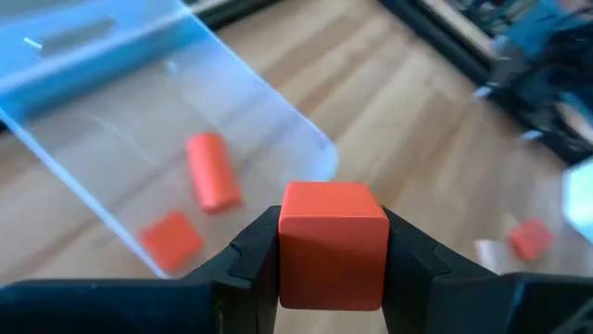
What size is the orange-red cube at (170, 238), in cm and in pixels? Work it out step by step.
True span ≈ 3.3 cm
Opposite edges: (158, 221), (187, 263)
Apparent span = sqrt((187 - 158)^2 + (263 - 221)^2) = 51 px
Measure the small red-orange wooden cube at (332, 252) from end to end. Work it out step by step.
True span ≈ 4.2 cm
Opposite edges: (332, 309), (334, 182)
Apparent span = sqrt((334 - 332)^2 + (309 - 182)^2) = 127 px
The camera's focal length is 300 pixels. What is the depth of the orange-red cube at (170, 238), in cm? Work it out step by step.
Distance = focal length * true span / apparent span = 300 * 3.3 / 51 = 19.4 cm
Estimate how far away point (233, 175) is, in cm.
24.7
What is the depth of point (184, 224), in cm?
20.4
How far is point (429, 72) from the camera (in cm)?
47.1
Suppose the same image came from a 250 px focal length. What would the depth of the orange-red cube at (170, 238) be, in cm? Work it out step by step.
Distance = focal length * true span / apparent span = 250 * 3.3 / 51 = 16.2 cm
